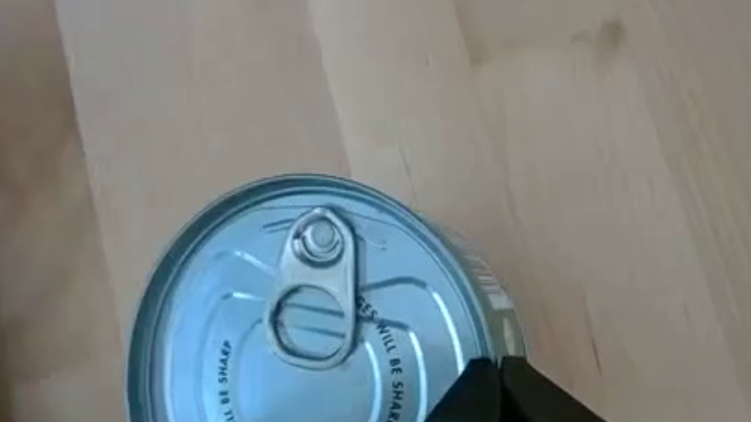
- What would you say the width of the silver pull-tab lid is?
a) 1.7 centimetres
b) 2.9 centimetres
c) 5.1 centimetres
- a)
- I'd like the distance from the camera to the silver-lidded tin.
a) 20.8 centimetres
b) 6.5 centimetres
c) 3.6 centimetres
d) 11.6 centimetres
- d)
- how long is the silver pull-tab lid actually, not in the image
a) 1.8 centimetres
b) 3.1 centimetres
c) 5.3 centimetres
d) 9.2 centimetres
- b)
